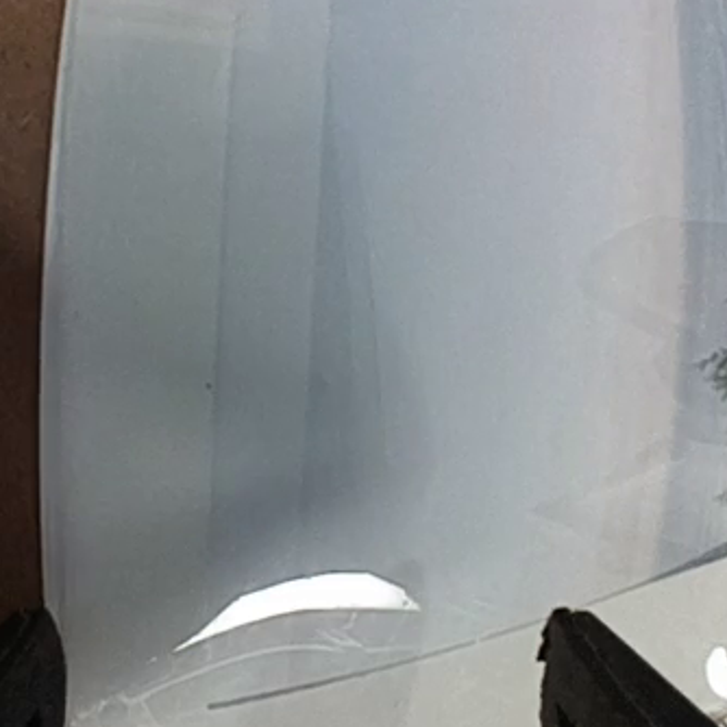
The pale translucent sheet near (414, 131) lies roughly 8.5 centimeters from the fingertips.
